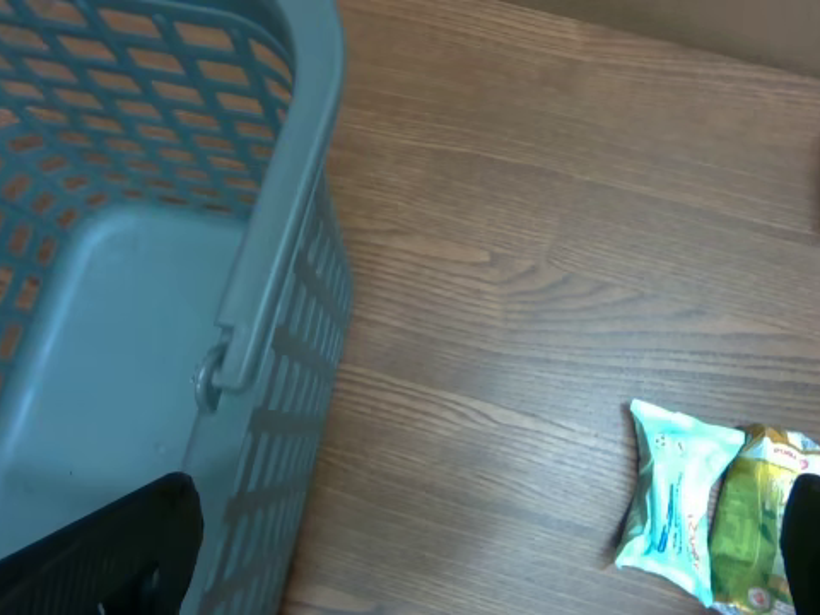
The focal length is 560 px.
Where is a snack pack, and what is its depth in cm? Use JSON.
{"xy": [691, 446], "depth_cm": 41.5}
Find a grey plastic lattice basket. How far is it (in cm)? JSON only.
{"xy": [144, 274], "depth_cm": 45.7}
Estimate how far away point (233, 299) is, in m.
0.173
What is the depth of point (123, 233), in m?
0.464
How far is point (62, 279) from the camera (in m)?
0.445
